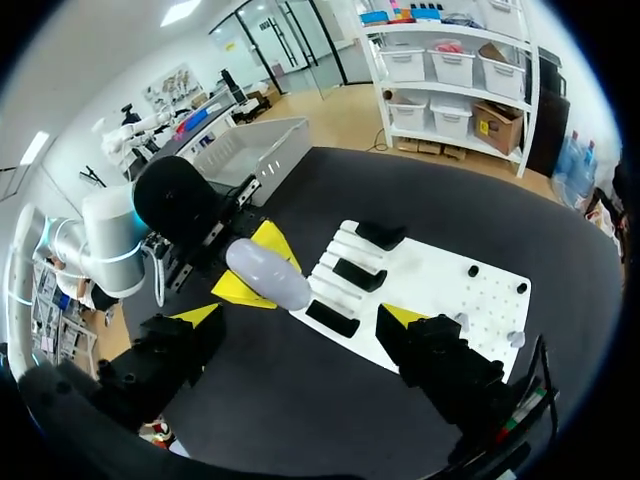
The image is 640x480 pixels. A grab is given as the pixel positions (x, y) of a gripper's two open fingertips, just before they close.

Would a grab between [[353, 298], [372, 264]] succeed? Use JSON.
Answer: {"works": true}

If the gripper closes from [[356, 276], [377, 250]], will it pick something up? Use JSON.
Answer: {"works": false, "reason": "finger_hits_object"}

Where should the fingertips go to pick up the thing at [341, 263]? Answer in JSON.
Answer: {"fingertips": [[352, 295], [368, 265]]}

